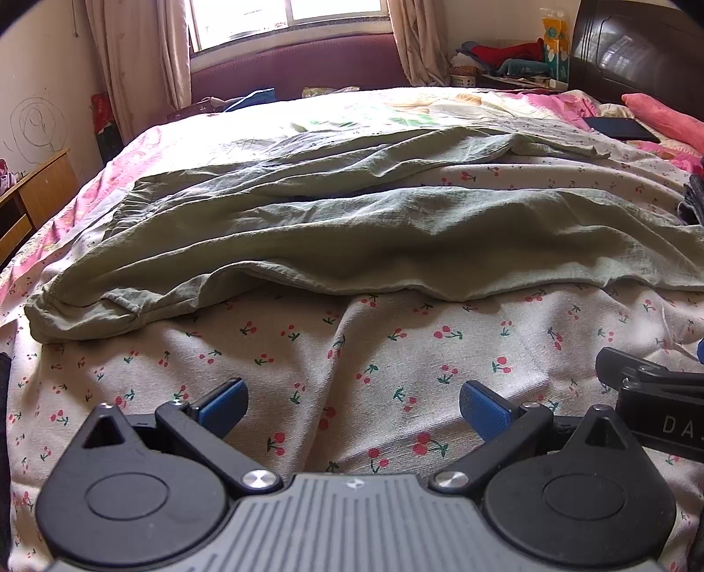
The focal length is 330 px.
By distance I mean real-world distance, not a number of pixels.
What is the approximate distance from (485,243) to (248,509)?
0.251 metres

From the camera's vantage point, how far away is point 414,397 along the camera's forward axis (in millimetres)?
176

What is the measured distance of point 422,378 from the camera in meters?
0.183

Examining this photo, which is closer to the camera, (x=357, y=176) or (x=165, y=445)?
(x=165, y=445)

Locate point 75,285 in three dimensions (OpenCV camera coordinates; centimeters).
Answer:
(-25.6, -1.7, 21.8)

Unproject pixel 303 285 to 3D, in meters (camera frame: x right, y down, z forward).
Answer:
(-0.035, -0.013, 0.218)

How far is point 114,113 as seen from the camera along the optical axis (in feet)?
4.907

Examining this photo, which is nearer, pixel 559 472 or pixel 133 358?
pixel 559 472

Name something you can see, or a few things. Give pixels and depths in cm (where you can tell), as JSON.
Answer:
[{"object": "window", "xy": [289, 15]}, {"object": "cherry-print sheet", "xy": [352, 352], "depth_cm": 20.0}, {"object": "green pants", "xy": [352, 245], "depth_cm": 23.4}]

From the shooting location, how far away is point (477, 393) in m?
0.123

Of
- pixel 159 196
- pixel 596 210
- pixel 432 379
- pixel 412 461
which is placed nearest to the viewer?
pixel 412 461

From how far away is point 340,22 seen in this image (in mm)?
1555

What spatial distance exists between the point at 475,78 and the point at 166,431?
211.0cm

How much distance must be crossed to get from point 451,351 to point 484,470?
134 mm

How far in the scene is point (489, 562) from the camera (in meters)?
0.037

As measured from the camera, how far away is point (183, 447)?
0.074m

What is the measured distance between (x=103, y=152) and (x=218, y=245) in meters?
2.448

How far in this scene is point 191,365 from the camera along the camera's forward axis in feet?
0.611
